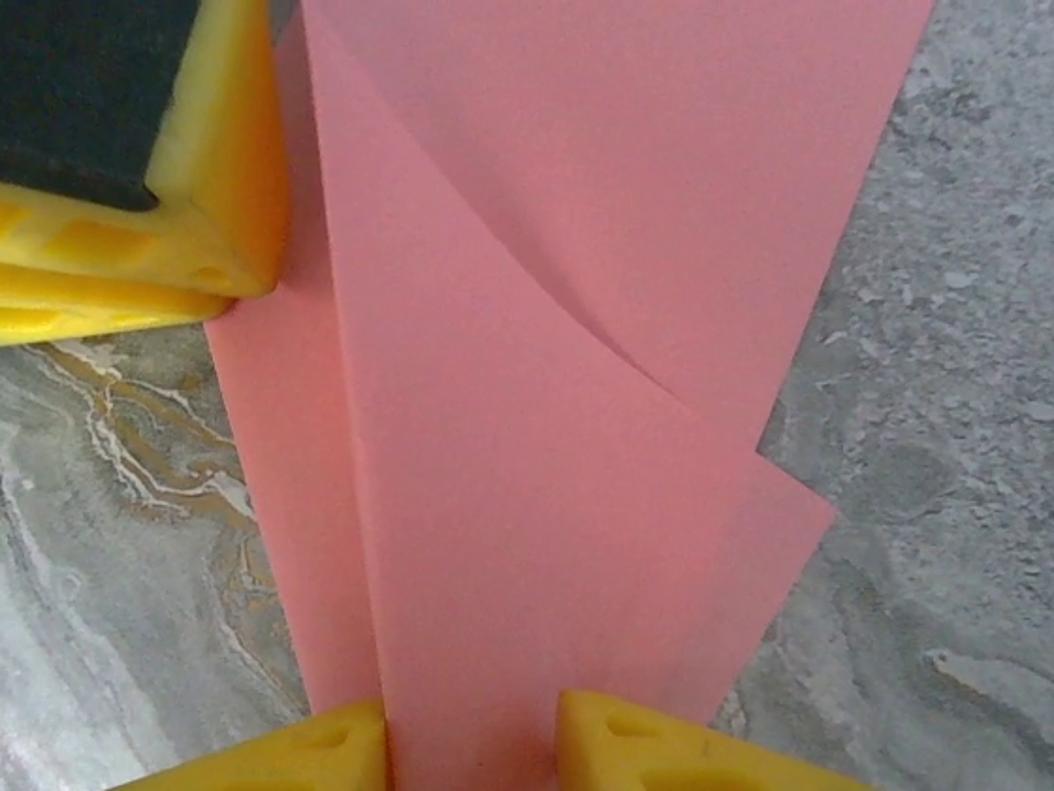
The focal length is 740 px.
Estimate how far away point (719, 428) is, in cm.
10.7
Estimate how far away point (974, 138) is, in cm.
11.4
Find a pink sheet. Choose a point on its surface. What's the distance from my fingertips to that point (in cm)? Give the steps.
Where the fingertips would meet: at (479, 731), depth: about 9.3 cm
Pink sheet: at (492, 475), depth: about 10.9 cm
Ahead = object depth - fingertip depth = 10.9 - 9.3 = 1.6 cm
Right of the fingertips: about 0.2 cm
Down from the fingertips: about -3.2 cm
Straight-line distance = sqrt(ahead^2 + right^2 + down^2) = sqrt(1.6^2 + 0.2^2 + (-3.2)^2) = 3.6 cm
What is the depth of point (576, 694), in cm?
9.0
